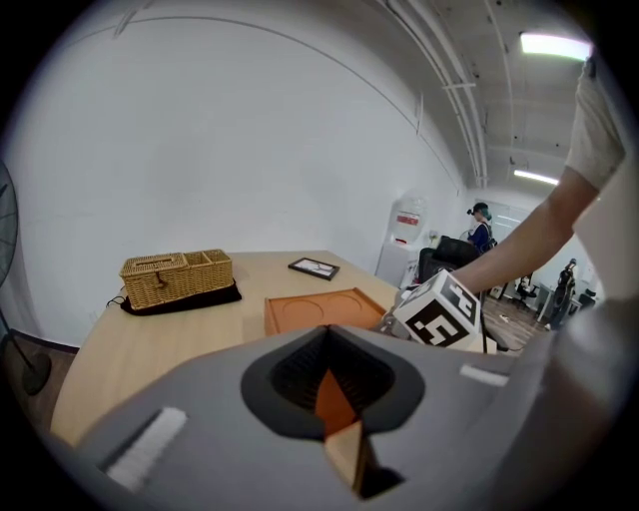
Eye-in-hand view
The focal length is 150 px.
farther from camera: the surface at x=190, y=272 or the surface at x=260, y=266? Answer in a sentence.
The surface at x=260, y=266 is more distant.
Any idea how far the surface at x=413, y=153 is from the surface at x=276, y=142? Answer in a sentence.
I'd say 147.6 centimeters.
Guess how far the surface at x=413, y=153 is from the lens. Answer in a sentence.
It's about 128.5 centimeters away.
